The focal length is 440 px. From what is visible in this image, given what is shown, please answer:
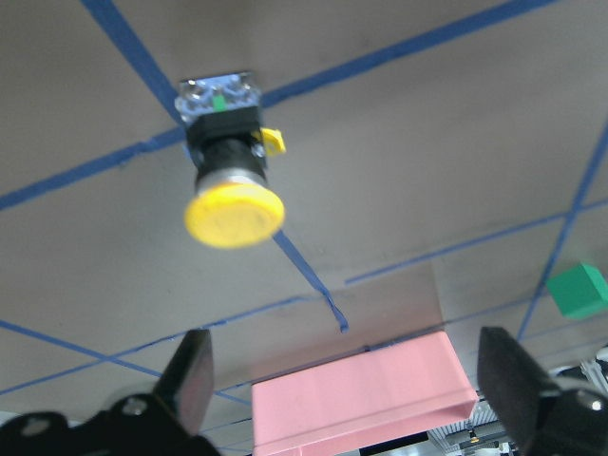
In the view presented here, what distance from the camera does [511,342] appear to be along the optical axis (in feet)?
0.420

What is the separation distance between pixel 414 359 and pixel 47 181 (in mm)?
516

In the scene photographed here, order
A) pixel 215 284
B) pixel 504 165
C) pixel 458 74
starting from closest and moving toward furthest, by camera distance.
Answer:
pixel 458 74 → pixel 504 165 → pixel 215 284

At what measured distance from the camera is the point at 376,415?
589 mm

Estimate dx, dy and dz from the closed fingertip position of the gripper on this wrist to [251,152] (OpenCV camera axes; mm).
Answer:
(-36, -69, 22)

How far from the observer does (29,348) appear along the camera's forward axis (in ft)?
1.324

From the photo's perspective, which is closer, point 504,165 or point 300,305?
point 504,165

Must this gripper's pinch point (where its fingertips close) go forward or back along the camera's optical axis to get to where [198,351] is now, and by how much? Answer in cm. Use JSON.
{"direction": "back", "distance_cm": 3.2}

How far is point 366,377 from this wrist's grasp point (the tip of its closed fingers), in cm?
49.5

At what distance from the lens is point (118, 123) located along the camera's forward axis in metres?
0.212

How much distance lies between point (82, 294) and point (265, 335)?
21.6 centimetres

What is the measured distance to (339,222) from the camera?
329 millimetres

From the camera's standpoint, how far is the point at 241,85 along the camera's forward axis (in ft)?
0.666

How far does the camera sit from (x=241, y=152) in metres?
0.176

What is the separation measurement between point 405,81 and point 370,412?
489mm

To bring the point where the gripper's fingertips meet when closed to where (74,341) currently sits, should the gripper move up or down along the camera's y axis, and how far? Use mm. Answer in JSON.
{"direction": "down", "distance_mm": 68}

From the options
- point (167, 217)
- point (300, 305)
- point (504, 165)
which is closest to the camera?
point (167, 217)

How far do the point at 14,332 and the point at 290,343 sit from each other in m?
0.285

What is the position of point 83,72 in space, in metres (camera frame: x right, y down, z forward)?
(-0.096, -0.065, 0.186)

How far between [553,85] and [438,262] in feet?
0.695

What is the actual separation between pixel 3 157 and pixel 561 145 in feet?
1.092

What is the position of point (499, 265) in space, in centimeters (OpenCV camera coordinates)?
(19.7, 4.1, 46.6)

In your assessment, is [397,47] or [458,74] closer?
[397,47]

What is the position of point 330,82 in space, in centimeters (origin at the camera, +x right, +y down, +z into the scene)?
(0.9, -7.0, 21.6)

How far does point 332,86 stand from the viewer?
0.719 ft

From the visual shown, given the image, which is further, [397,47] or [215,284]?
[215,284]

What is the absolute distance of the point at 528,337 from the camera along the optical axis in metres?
0.765
